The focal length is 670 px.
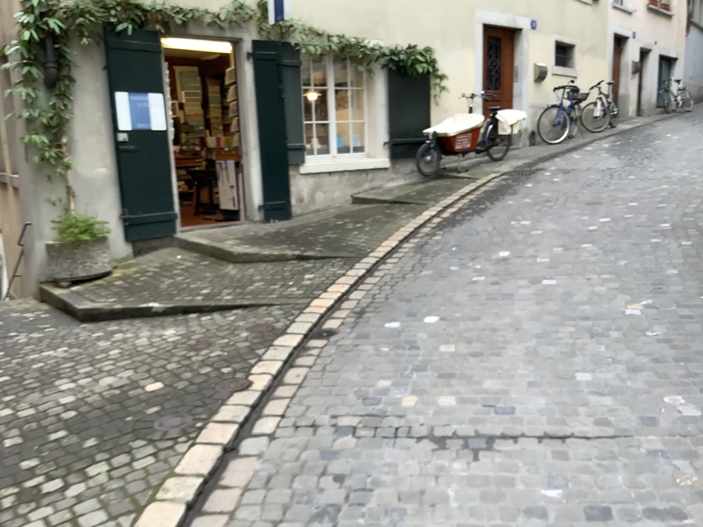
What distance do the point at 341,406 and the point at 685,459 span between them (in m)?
1.56

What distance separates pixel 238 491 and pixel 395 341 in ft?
5.81

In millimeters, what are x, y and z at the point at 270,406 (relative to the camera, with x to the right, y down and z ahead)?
(-424, 748, 3480)

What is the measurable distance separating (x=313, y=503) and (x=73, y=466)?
114 cm

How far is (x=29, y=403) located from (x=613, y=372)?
316 cm

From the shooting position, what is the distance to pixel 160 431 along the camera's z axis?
3.21 metres

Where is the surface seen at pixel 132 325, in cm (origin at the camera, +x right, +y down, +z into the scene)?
(-163, 46, 495)

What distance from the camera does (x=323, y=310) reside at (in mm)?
4976

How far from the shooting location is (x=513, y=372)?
3661 mm

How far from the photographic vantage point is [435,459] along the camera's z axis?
9.38 feet

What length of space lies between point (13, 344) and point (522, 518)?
3884mm

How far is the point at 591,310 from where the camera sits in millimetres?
4474

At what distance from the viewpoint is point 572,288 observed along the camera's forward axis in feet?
16.2

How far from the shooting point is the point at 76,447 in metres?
3.12

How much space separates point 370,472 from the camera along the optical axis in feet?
9.19

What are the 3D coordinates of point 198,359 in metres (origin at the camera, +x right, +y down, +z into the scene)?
(-0.95, 0.60, 4.11)

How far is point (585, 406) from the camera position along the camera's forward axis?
3210 mm
